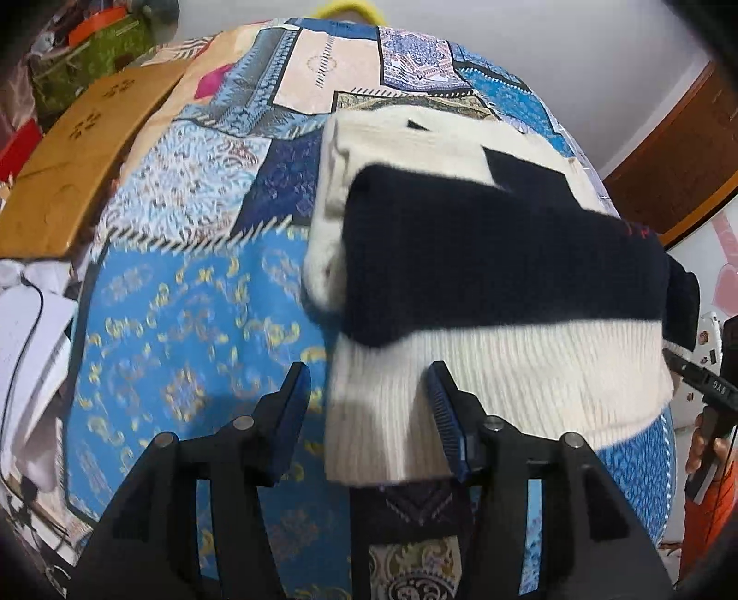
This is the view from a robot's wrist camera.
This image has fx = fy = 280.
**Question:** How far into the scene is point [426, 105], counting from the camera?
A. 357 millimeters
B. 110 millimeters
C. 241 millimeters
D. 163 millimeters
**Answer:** A

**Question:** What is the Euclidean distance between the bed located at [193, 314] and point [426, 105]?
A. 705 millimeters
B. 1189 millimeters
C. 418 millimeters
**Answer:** C

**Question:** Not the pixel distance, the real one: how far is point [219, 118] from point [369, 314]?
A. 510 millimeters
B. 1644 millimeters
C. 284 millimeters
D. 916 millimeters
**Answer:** C

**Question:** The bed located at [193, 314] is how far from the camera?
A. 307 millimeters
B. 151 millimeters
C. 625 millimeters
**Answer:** B

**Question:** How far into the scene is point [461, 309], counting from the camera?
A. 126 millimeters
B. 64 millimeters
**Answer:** A

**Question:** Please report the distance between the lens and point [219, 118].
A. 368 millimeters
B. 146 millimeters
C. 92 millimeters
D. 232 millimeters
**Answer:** D

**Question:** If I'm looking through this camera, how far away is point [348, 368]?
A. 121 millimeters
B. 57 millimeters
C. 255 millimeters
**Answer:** A

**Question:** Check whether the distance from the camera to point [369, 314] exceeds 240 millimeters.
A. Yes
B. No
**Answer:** B

